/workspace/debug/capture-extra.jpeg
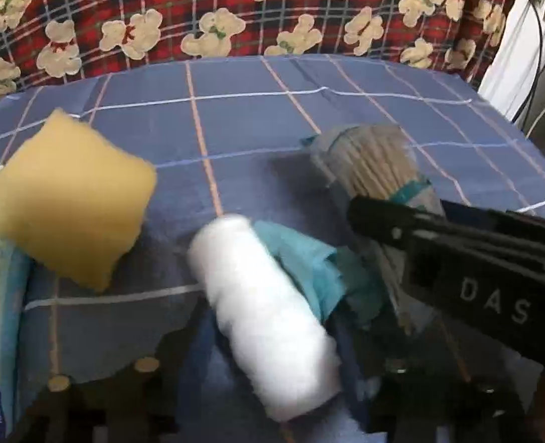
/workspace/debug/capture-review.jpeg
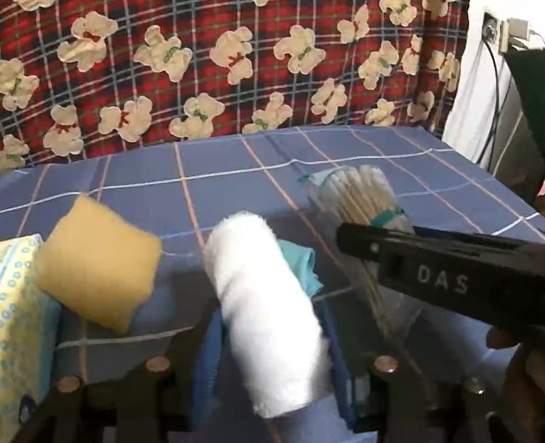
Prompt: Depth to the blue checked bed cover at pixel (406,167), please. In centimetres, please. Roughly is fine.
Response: 37 cm

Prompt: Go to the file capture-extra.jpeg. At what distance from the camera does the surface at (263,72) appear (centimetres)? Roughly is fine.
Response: 30 cm

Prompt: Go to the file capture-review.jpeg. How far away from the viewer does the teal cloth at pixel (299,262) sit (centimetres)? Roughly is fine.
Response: 13 cm

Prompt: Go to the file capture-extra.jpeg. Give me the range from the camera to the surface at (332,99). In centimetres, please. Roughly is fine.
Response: 27 cm

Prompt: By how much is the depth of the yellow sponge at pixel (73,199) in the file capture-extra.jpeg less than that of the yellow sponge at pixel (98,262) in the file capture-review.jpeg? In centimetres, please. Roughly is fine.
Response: 4 cm

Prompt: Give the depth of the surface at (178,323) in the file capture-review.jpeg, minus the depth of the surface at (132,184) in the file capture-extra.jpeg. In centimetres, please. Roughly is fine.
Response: 5 cm

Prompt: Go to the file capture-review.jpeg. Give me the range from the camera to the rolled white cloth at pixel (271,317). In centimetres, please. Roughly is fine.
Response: 10 cm

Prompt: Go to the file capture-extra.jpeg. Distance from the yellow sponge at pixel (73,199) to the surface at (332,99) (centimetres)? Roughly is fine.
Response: 24 cm

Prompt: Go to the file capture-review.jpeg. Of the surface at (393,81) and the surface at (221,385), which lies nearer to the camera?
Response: the surface at (221,385)

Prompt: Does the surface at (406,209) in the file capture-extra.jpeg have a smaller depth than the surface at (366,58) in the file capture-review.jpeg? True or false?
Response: true

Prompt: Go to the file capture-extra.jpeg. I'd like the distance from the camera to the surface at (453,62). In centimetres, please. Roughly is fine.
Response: 41 cm

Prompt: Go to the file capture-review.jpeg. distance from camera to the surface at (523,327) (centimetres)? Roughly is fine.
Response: 6 cm

